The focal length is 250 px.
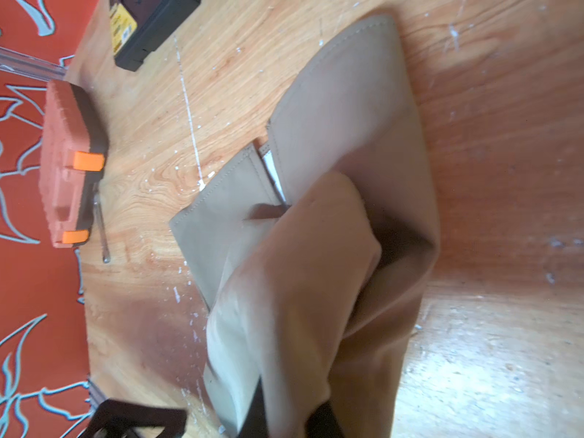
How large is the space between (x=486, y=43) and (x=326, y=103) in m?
0.081

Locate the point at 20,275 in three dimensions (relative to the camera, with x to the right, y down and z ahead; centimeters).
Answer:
(-61.2, 11.8, 55.3)

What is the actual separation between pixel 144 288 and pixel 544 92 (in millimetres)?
463

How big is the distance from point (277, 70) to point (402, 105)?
0.110 metres

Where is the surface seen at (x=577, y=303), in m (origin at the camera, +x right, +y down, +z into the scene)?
(0.120, 0.033, 0.104)

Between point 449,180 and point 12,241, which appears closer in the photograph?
point 449,180

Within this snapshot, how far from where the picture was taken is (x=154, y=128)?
33.5cm

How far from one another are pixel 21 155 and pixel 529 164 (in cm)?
89.1

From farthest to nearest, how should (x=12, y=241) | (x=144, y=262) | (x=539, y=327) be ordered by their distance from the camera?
(x=12, y=241) → (x=144, y=262) → (x=539, y=327)

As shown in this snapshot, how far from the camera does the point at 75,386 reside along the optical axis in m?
0.606

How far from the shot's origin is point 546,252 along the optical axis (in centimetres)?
10.9

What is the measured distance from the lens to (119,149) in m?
0.419

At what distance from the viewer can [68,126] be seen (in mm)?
405

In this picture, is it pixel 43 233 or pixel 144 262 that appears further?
pixel 43 233

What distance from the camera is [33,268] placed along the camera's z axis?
0.568m

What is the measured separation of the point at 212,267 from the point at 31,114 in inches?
28.40

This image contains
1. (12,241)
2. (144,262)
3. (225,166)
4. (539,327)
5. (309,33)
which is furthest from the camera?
(12,241)

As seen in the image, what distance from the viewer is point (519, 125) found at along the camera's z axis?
111 millimetres

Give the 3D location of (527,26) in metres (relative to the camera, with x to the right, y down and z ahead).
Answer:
(0.105, -0.080, 0.107)

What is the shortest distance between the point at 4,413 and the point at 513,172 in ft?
2.972

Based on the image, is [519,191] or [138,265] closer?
[519,191]

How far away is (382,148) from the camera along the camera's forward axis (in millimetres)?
134

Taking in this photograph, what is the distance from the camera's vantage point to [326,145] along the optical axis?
153 millimetres
